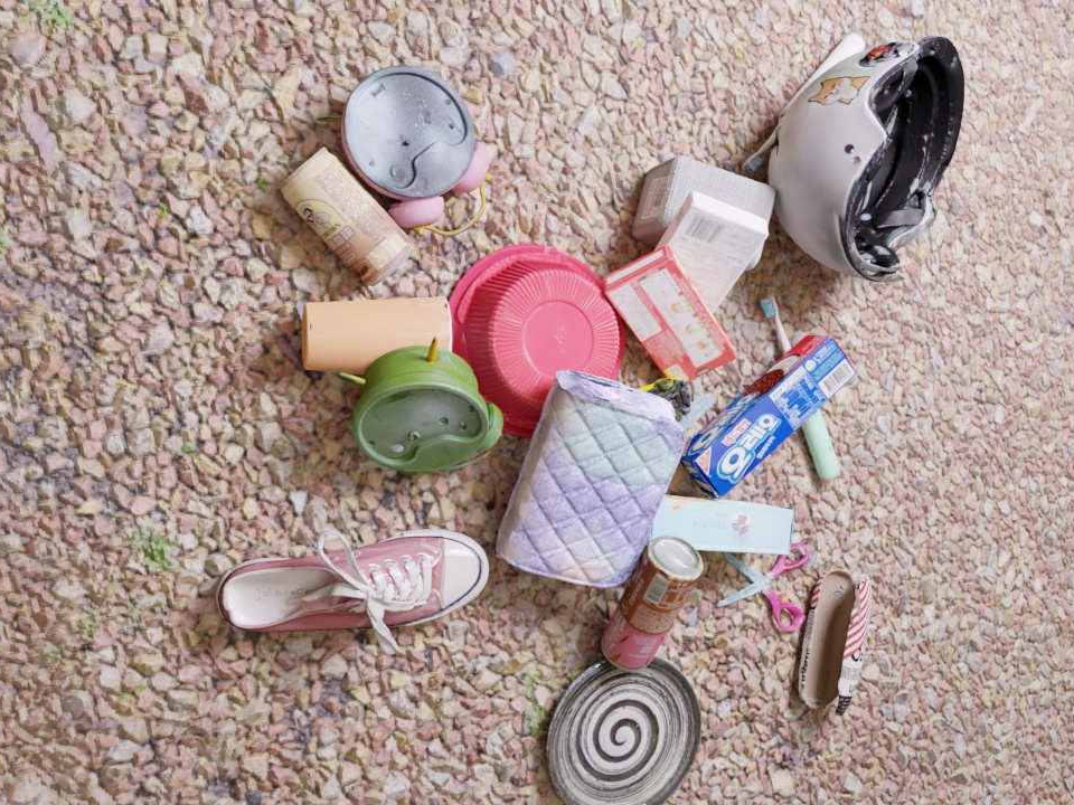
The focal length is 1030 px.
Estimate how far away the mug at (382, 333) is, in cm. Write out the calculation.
Opposite edges: (301, 340), (452, 332)
True size ≈ 13.5 cm
Apparent size = √((452 - 301)² + (340 - 332)²) = 151 px
Distance from the camera = focal length × true size / apparent size = 1030 × 13.5 / 151 = 92.1 cm
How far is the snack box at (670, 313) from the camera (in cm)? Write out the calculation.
Opposite edges: (632, 261), (703, 370)
True size ≈ 13.0 cm
Apparent size = √((703 - 632)² + (370 - 261)²) = 130 px
Distance from the camera = focal length × true size / apparent size = 1030 × 13.0 / 130 = 103.0 cm
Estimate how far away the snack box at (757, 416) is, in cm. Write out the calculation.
Opposite edges: (694, 480), (841, 348)
True size ≈ 21.1 cm
Apparent size = √((841 - 694)² + (480 - 348)²) = 198 px
Distance from the camera = focal length × true size / apparent size = 1030 × 21.1 / 198 = 109.8 cm
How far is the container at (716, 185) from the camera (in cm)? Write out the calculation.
Opposite edges: (632, 223), (775, 194)
True size ≈ 15.0 cm
Apparent size = √((775 - 632)² + (223 - 194)²) = 146 px
Distance from the camera = focal length × true size / apparent size = 1030 × 15.0 / 146 = 105.8 cm
